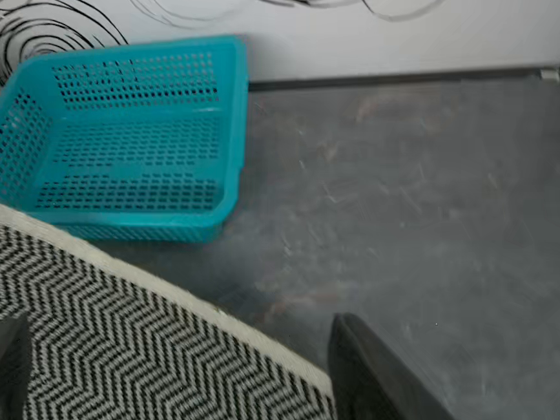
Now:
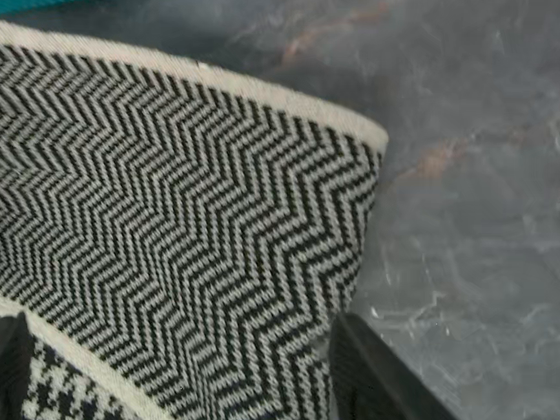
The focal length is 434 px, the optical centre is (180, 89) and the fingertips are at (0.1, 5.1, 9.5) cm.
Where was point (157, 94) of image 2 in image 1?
[181, 328]
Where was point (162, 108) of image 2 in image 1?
[181, 341]
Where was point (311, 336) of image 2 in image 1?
out of view
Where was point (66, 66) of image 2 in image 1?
[117, 288]
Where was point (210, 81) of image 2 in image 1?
[224, 325]
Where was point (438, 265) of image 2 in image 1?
out of view
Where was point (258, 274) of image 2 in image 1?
out of view
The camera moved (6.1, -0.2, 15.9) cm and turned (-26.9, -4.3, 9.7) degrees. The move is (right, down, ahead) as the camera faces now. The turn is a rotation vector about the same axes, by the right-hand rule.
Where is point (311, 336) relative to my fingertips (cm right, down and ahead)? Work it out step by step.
In image 1: out of view, so can't triangulate
Depth by eye ≈ 25.9 cm
Right of the camera ≈ 7.8 cm
Down from the camera ≈ 13.7 cm
Offset = (right, down, depth) - fingertips = (7.8, 13.7, 25.9) - (0.1, 5.1, 9.5) = (7.7, 8.6, 16.4) cm
Would the fingertips close on that exact spot? no
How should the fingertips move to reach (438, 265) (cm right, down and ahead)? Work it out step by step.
In image 1: out of view, so can't triangulate
Depth by eye ≈ 25.3 cm
Right of the camera ≈ 15.1 cm
Down from the camera ≈ 9.6 cm
Offset = (right, down, depth) - fingertips = (15.1, 9.6, 25.3) - (0.1, 5.1, 9.5) = (15.0, 4.5, 15.8) cm
Would the fingertips close on that exact spot? no
